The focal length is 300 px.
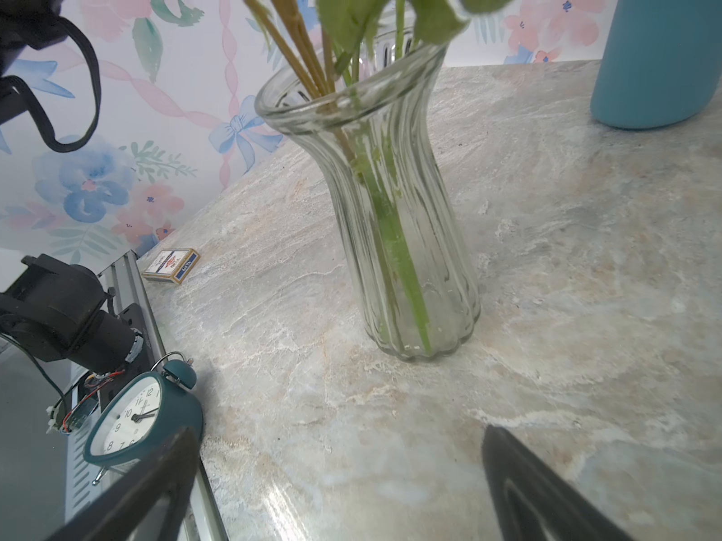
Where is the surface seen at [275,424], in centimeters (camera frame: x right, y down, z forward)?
(-7.9, 13.2, 27.4)

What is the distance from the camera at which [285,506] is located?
23.0cm

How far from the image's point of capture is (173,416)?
26.6 centimetres

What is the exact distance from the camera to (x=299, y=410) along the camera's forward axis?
275mm

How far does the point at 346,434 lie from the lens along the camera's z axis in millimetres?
250

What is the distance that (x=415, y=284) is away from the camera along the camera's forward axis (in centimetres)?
20.4

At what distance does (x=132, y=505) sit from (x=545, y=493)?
94 millimetres

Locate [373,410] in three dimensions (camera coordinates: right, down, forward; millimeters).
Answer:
(9, 110, 255)

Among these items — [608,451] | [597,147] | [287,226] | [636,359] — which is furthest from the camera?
[287,226]

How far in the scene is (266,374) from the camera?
0.311m

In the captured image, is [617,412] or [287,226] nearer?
[617,412]

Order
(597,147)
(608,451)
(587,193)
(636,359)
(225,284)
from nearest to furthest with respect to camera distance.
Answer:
(608,451), (636,359), (587,193), (597,147), (225,284)

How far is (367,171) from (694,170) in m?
0.342

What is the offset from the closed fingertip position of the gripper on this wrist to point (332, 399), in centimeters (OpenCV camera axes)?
(-1.9, 5.9, 17.8)

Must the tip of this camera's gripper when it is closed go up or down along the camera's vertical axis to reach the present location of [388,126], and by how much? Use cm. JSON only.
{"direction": "up", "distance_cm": 10.9}

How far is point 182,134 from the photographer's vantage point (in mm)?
601

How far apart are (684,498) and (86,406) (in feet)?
1.786

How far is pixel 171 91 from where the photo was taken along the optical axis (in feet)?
1.841

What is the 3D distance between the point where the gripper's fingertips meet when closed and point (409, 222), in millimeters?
119

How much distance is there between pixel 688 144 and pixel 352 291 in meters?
0.360

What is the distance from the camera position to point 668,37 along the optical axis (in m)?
0.296

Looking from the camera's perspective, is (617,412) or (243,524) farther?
(243,524)

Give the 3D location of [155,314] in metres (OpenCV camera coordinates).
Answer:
(-0.313, 0.062, 0.442)

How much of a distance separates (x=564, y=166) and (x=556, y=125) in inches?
3.34

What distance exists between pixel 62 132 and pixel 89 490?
20.77 inches

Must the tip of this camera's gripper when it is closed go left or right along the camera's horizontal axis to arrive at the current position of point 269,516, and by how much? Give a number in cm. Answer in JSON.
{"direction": "left", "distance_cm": 6.3}
